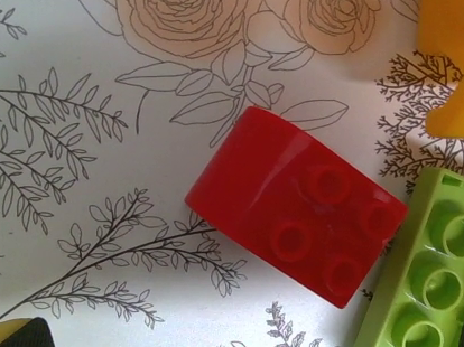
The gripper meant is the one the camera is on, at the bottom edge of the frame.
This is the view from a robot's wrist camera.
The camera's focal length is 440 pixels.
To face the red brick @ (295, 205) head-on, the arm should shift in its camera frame up.
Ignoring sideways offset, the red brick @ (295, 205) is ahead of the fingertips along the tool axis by 2.3 centimeters.
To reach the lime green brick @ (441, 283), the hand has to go right.
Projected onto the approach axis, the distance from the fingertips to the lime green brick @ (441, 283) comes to 3.2 centimeters.
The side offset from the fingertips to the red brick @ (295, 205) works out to 1.0 centimeters to the right.
